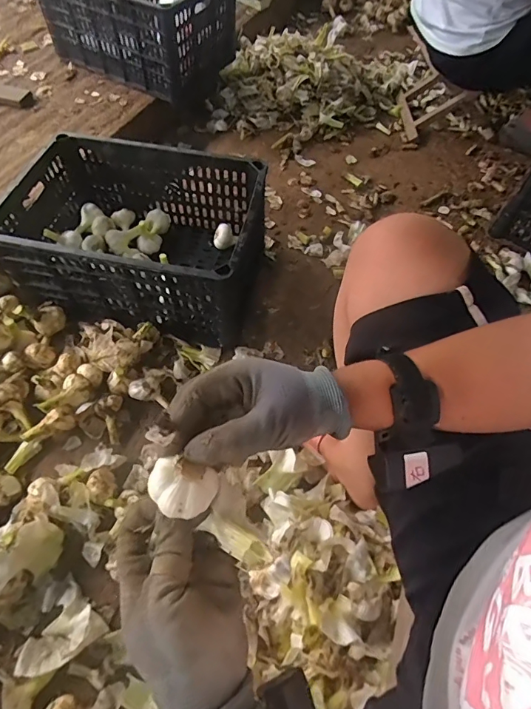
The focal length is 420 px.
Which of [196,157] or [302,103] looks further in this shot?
[302,103]

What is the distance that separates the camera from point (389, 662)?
542 mm

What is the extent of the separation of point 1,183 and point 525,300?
120.2 centimetres

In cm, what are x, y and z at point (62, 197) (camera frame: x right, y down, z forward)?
(-43.4, -33.9, 85.5)

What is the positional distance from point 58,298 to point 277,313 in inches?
17.12

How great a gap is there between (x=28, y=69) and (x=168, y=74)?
0.461m

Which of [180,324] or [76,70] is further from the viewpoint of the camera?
[76,70]

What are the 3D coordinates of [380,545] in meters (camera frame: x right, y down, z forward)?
(0.162, 0.264, 0.634)

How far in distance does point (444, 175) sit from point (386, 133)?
0.245 metres

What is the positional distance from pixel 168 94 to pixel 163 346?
0.725 metres

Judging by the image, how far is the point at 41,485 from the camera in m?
0.678

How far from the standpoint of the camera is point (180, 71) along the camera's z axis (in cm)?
102.1

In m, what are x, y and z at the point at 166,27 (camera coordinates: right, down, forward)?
(-0.236, -0.782, 0.904)

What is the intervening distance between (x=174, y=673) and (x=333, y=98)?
1375mm

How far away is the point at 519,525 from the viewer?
1.192 ft

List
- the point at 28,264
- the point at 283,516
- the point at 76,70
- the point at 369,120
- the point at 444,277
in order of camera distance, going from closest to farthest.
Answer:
the point at 444,277, the point at 283,516, the point at 28,264, the point at 76,70, the point at 369,120

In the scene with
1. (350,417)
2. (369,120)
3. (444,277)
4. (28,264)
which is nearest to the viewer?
(350,417)

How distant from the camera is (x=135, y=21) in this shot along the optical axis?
91.0 centimetres

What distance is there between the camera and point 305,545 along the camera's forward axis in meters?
0.634

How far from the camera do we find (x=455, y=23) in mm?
910

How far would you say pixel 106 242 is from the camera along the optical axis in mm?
878

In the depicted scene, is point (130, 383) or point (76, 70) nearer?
point (130, 383)

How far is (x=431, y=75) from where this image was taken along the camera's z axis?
120.8cm
